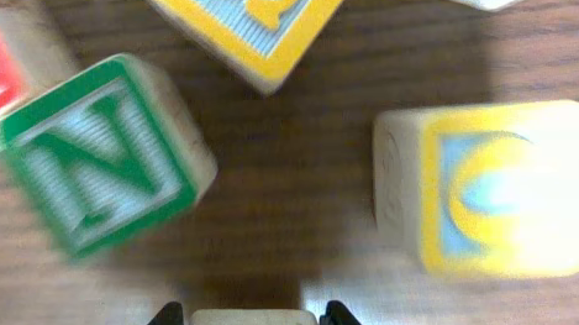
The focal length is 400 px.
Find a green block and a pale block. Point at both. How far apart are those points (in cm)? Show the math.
Green block: at (110, 161), depth ≈ 7.1 cm
Pale block: at (485, 166), depth ≈ 7.0 cm
Difference across the image ≈ 6.6 cm
Depth difference = 7.1 - 7.0 = 0.1 cm
Distance = √(difference across the image² + depth difference²) = √(6.6² + 0.1²) = 6.6 cm
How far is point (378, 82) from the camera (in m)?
0.097
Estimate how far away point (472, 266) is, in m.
0.073
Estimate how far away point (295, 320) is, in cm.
8.6
